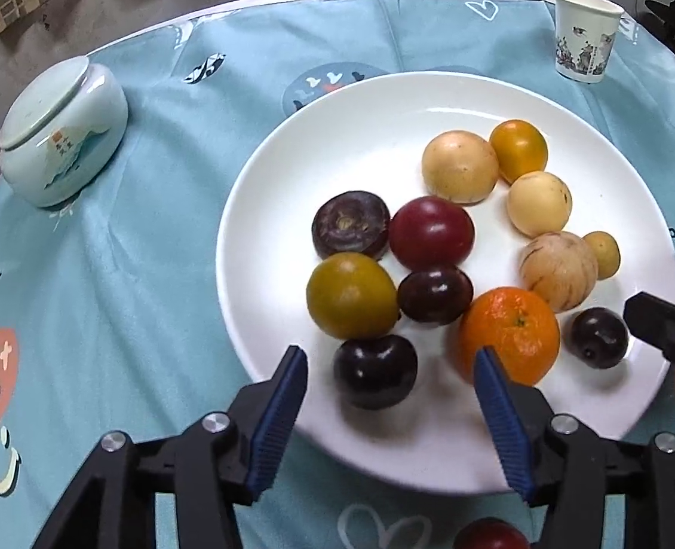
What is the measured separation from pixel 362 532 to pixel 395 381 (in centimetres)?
7.8

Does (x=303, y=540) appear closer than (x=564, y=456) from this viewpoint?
No

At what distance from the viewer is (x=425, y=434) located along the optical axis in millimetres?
147

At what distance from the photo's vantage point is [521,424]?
7.5 centimetres

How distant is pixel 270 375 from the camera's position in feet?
0.482

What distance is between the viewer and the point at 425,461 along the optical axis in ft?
0.431

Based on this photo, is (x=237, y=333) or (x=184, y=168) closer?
(x=237, y=333)

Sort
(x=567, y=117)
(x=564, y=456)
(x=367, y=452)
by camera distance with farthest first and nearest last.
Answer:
(x=567, y=117) > (x=367, y=452) > (x=564, y=456)

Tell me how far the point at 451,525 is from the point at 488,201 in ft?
0.588

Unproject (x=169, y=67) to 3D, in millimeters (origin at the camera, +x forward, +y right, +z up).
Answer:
(321, -190, 216)

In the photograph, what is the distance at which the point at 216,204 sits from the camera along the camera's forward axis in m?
0.225

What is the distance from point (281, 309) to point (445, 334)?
0.081m

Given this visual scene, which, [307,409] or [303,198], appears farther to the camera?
[303,198]

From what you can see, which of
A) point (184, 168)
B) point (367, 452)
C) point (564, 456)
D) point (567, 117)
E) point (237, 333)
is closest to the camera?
point (564, 456)

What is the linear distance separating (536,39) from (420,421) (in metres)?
0.379

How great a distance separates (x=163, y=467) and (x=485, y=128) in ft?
0.823

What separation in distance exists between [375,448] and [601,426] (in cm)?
10.1

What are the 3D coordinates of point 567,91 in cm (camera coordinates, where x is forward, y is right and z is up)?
(25.1, 20.1, 16.5)

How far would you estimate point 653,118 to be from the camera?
9.02 inches

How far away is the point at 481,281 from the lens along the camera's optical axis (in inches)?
7.16

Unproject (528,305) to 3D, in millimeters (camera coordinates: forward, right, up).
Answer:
(134, 76, -13)

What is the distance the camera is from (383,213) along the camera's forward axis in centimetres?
18.1

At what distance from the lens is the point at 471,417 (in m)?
0.150
